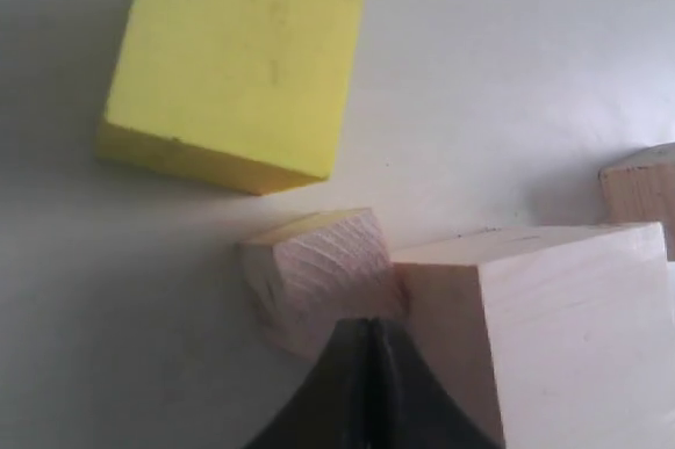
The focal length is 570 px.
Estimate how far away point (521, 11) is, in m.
0.28
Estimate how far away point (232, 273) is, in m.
0.20
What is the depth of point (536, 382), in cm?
16.5
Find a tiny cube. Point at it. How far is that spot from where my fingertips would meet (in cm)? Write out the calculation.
Where the fingertips would meet: pixel (377, 362), depth: about 12.0 cm
Tiny cube: pixel (320, 276), depth: about 17.6 cm
Ahead = object depth - fingertip depth = 17.6 - 12.0 = 5.6 cm
Right of the fingertips: about -1.7 cm
Down from the fingertips: about -1.1 cm
Distance = sqrt(ahead^2 + right^2 + down^2) = sqrt(5.6^2 + (-1.7)^2 + (-1.1)^2) = 6.0 cm
